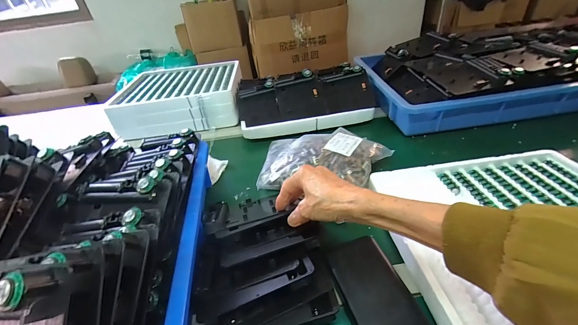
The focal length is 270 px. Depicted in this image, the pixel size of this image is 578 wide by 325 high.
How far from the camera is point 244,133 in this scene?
0.64 m

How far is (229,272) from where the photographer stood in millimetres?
322

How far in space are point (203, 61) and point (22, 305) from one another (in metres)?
2.07

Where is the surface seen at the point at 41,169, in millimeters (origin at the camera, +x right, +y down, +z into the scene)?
(-293, 8, 315)

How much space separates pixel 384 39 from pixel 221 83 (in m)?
1.69

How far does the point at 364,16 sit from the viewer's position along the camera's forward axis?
6.266 feet

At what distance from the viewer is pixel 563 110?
1.955 feet

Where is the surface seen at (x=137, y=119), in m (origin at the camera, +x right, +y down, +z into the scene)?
(-0.387, -0.112, 0.682)

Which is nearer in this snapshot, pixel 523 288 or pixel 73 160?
pixel 523 288

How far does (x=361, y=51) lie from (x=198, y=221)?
2046 millimetres

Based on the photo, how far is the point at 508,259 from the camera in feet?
0.56

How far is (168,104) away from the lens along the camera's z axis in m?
0.68

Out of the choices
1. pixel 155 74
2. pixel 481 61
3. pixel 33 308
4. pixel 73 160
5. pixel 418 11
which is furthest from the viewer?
pixel 418 11

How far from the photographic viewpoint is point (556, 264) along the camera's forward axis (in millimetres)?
151

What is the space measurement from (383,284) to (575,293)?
181mm

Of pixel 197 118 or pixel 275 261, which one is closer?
pixel 275 261

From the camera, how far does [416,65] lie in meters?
0.70

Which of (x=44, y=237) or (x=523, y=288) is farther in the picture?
(x=44, y=237)

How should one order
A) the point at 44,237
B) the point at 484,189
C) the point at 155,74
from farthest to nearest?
the point at 155,74, the point at 484,189, the point at 44,237

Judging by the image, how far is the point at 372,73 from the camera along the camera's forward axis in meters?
0.71

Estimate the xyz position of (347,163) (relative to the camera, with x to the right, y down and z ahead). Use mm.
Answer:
(101, 1, 456)

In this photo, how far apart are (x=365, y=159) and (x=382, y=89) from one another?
0.26 meters

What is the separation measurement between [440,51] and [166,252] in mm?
814
